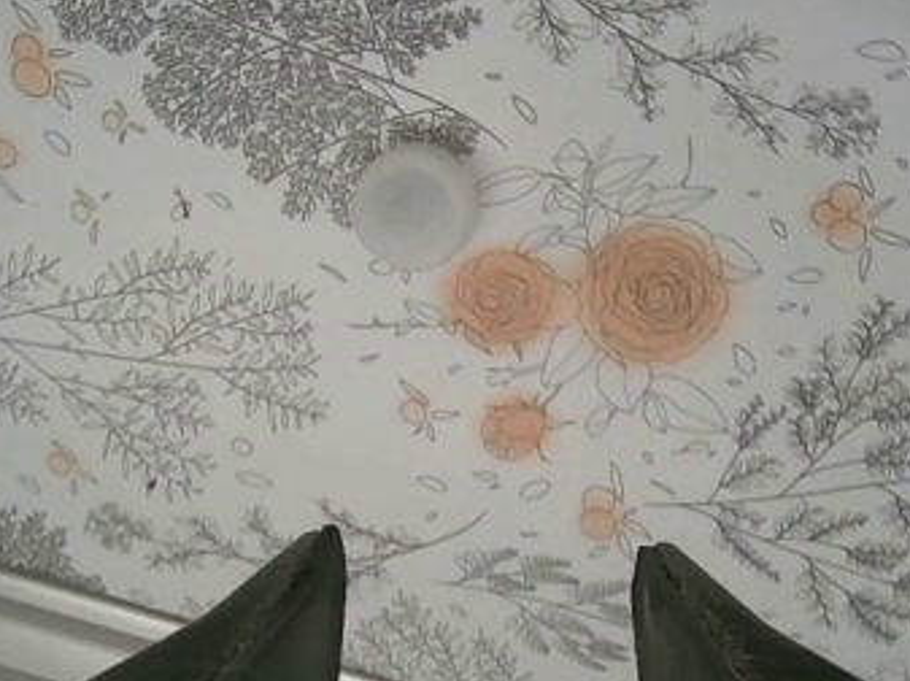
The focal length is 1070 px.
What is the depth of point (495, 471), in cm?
31.5
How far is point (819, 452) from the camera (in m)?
0.298
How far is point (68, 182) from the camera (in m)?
0.298
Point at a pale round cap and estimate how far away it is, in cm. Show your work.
Location: (414, 209)
Opposite edges: (352, 206), (476, 206)
Size in pixels = 476 − 352 = 124 px
Actual size ≈ 3.3 cm
Distance = focal length × actual size ÷ size in pixels = 1070 × 3.3 ÷ 124 = 28.5 cm
